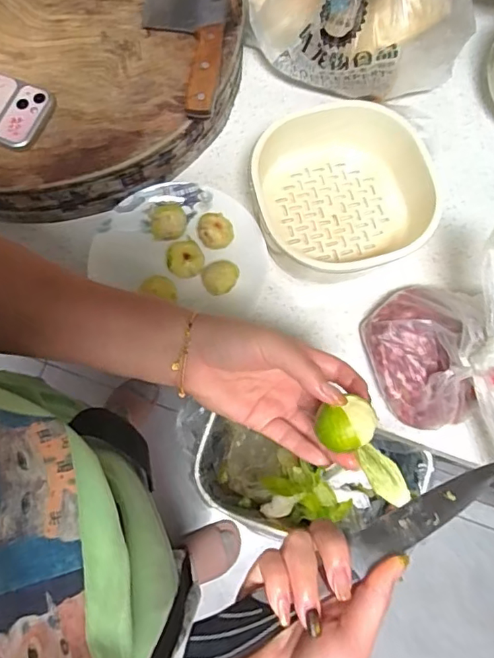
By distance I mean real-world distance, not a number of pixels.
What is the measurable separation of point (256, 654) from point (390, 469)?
13.9cm

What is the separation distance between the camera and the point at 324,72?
53.8 centimetres

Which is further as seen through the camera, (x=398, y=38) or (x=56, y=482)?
(x=398, y=38)

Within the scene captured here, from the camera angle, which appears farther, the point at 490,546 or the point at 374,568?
the point at 490,546

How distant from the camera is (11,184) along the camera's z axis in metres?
0.496

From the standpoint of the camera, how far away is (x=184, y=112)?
1.691 feet

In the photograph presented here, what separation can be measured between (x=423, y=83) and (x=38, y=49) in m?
0.441

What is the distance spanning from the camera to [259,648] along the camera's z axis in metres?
0.310

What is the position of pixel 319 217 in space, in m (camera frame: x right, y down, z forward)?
(0.080, -0.128, 0.573)

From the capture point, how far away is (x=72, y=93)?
1.716ft

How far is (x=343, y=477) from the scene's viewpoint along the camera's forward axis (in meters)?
0.690

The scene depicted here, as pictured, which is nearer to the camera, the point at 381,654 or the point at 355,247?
the point at 355,247

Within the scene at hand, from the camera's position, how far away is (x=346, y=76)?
540 mm

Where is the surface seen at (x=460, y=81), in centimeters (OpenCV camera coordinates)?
(26.2, -30.6, 62.1)

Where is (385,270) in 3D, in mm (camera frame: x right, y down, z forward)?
(151, -67, 567)

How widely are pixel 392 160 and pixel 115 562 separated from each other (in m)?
0.455

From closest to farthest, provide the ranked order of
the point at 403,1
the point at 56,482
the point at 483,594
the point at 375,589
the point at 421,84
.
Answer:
the point at 56,482
the point at 375,589
the point at 403,1
the point at 421,84
the point at 483,594

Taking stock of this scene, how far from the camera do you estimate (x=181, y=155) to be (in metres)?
0.556

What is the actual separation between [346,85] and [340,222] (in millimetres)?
154

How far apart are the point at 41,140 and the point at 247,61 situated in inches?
11.27

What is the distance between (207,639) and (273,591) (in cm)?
4.4

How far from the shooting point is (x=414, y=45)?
0.502 meters

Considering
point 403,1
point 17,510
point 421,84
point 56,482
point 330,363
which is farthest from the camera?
point 421,84
